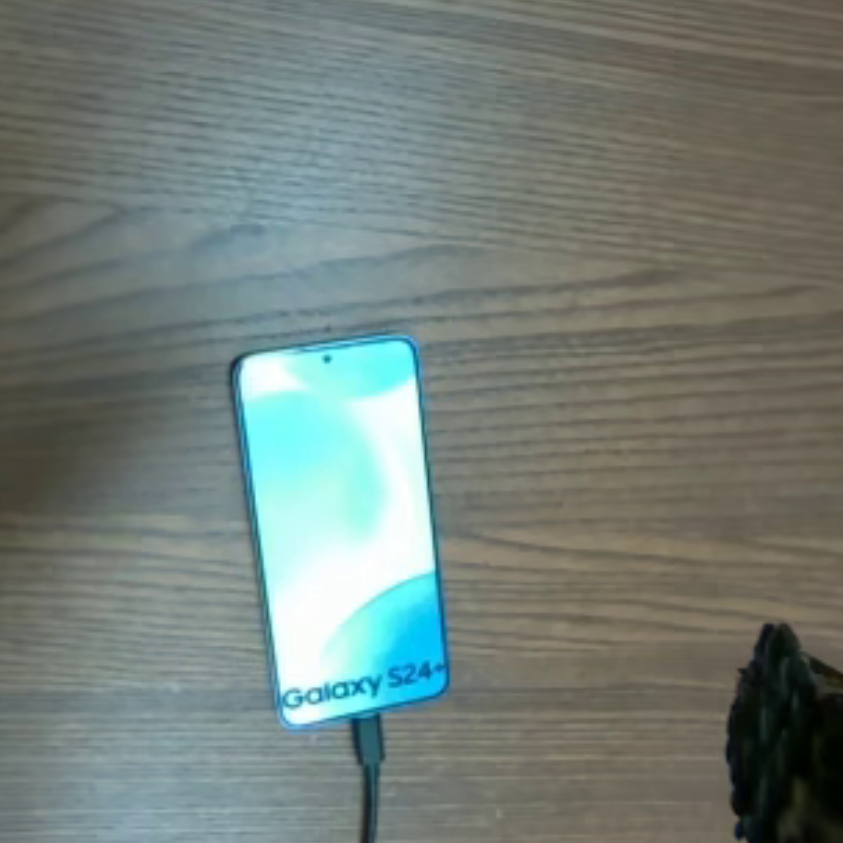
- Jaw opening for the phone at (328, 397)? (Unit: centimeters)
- 7.4 cm
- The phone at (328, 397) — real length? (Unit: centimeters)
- 15.8 cm
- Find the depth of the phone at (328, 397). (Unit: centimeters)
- 36.2 cm
